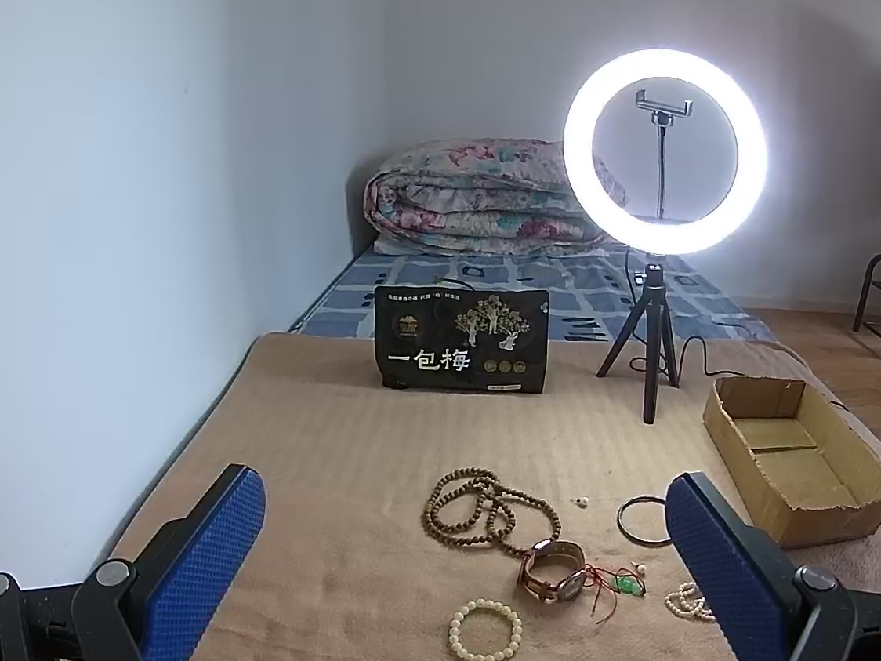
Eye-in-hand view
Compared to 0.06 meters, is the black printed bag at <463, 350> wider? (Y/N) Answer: Y
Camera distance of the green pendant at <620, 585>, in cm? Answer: That's 36.5 centimeters.
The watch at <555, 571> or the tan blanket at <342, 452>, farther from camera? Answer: Farther: the tan blanket
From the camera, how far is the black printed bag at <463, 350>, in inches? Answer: Roughly 25.9 inches.
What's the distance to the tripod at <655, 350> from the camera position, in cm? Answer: Maybe 60.9 centimeters.
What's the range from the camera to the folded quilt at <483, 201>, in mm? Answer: That's 1325 millimeters.
